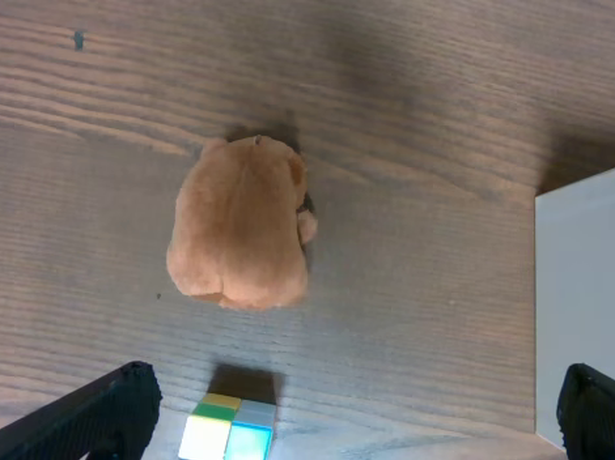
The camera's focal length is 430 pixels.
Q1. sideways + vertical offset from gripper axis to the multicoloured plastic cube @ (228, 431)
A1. left 0.075 metres and down 0.145 metres

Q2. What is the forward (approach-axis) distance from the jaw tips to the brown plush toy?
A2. 0.138 metres

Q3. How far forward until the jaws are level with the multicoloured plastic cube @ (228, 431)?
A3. 0.105 metres

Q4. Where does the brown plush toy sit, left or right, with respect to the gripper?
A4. left

